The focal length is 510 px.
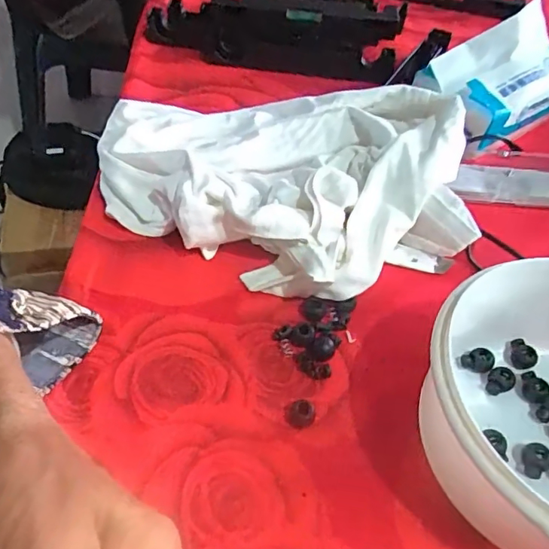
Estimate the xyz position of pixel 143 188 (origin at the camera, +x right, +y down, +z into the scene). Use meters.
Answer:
(-0.097, -0.064, 0.384)

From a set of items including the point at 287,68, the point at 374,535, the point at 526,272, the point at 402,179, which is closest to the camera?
the point at 374,535

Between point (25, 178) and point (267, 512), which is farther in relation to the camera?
point (25, 178)

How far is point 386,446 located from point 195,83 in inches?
15.66

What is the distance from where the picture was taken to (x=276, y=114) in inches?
17.50

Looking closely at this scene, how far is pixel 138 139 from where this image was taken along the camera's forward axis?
404 millimetres

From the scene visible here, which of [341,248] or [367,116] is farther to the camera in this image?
[367,116]

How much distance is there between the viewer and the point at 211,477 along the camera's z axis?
0.890 ft

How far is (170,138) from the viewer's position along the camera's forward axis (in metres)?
0.420

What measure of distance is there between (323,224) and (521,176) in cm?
20.5

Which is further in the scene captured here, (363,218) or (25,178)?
(25,178)

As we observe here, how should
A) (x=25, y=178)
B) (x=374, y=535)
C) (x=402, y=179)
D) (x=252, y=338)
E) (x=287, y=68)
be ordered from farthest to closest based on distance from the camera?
(x=25, y=178) > (x=287, y=68) > (x=402, y=179) > (x=252, y=338) > (x=374, y=535)

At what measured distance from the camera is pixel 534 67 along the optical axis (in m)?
0.474

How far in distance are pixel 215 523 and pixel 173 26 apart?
1.681 feet

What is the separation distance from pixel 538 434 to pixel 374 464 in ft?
0.337

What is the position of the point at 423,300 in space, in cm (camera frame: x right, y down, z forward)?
(10.7, 1.9, 36.8)

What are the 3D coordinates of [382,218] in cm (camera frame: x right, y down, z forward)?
(7.9, -4.1, 37.7)

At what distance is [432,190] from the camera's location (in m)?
0.372

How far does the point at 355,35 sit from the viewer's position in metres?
0.547

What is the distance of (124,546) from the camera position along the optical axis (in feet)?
0.567

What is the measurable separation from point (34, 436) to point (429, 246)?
0.962ft

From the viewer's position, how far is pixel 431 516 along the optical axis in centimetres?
26.7

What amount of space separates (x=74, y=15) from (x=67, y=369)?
0.760 m
